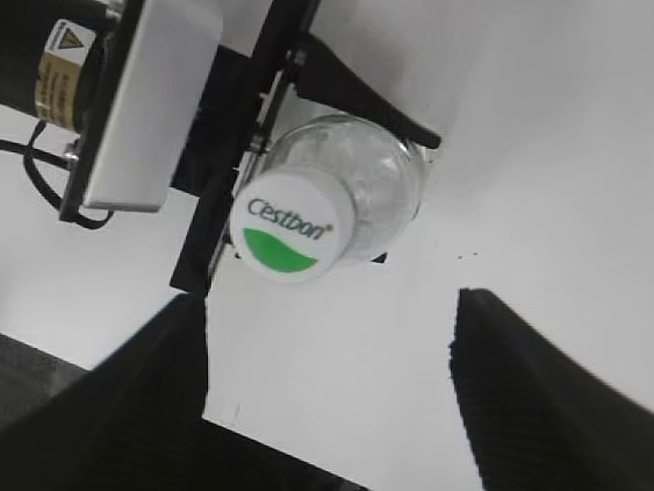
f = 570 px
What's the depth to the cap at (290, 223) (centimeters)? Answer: 15.2
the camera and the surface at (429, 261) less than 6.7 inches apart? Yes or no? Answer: No
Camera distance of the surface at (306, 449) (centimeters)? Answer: 37.3
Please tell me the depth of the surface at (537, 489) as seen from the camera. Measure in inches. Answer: 3.2
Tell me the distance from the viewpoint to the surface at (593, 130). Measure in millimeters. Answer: 283
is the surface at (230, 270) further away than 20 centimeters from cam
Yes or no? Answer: Yes
